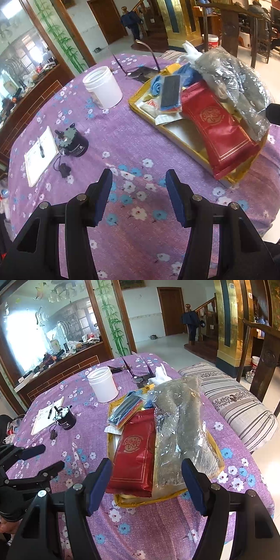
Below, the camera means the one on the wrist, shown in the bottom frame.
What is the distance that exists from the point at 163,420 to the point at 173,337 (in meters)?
4.86

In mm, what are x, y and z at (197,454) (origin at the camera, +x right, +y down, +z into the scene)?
(75, 45, 158)

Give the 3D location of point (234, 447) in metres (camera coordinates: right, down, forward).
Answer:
(0.196, 0.056, 0.220)

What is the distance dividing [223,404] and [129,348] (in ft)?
4.04

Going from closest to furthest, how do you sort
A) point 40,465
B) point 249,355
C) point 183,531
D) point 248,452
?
1. point 183,531
2. point 248,452
3. point 40,465
4. point 249,355

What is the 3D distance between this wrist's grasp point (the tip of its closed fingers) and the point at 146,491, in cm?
6.7

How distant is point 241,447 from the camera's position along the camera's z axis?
0.22m

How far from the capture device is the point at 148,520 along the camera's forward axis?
0.18 metres

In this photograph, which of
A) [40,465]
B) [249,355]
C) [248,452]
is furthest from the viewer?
[249,355]

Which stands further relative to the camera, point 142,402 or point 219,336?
point 219,336

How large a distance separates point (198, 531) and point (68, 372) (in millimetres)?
1482

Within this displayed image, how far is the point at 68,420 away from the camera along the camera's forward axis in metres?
0.39

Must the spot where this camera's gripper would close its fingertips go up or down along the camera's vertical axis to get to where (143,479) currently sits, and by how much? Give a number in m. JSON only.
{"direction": "down", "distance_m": 0.043}

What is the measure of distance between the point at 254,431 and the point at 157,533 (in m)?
0.49

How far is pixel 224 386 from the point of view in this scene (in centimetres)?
60.2

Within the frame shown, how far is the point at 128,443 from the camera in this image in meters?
0.23

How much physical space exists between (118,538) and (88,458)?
205mm

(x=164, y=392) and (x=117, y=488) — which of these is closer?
(x=117, y=488)

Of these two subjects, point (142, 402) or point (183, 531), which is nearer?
point (183, 531)

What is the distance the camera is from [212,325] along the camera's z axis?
233.6cm

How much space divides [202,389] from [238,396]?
0.20 meters

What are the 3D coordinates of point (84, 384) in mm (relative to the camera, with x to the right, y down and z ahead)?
(-294, -187, 633)

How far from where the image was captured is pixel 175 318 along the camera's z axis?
3697 mm

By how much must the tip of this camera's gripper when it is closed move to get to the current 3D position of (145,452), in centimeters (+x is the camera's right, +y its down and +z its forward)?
(0.1, 0.8, 7.6)

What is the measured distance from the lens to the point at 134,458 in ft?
0.66

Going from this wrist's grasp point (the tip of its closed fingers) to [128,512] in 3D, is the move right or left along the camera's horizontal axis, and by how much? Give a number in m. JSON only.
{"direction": "left", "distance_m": 0.030}

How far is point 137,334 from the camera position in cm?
392.5
